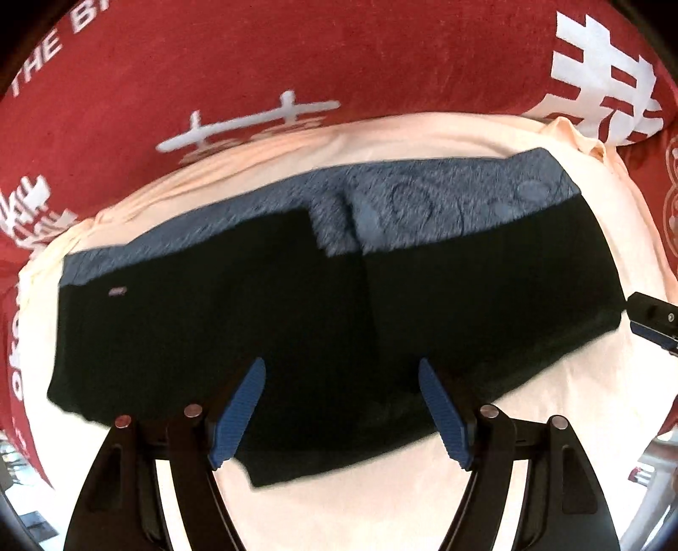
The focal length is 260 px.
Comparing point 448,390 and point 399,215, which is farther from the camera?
point 399,215

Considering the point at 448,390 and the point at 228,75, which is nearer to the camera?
the point at 448,390

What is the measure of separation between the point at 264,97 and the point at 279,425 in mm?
222

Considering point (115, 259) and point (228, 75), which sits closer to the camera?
point (228, 75)

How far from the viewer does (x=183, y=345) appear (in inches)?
6.08

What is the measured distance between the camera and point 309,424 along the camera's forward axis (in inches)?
4.95

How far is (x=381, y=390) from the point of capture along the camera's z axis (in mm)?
124

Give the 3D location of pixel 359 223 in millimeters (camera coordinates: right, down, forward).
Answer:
(11, -37, 150)

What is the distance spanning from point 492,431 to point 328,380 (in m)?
0.085

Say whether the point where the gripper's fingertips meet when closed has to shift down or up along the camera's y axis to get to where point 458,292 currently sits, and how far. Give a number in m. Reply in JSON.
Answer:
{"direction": "up", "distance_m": 0.032}

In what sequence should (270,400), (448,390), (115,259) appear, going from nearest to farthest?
(448,390), (270,400), (115,259)

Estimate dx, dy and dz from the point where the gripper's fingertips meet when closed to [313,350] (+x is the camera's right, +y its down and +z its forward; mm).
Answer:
(-14, -2, 3)

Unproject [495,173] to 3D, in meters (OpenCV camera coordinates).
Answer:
(0.115, -0.084, 0.158)

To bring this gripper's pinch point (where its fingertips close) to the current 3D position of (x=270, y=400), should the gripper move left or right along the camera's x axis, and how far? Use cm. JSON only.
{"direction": "left", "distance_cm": 3.7}

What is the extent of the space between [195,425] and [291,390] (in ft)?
0.228

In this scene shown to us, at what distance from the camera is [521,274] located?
0.443ft

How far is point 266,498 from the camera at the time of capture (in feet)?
0.519

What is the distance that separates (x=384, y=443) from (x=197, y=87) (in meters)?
0.266

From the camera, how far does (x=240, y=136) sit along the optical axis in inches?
7.35

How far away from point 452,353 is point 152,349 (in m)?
0.204

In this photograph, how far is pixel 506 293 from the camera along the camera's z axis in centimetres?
13.2

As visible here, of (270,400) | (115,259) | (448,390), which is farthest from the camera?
(115,259)

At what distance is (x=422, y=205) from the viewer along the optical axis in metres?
0.151

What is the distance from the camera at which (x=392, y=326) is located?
0.432 feet

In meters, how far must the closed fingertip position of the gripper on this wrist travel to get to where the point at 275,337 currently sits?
0.037

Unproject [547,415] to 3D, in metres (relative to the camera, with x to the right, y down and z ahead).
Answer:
(0.166, 0.104, 0.142)

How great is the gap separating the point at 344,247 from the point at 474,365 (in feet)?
0.321
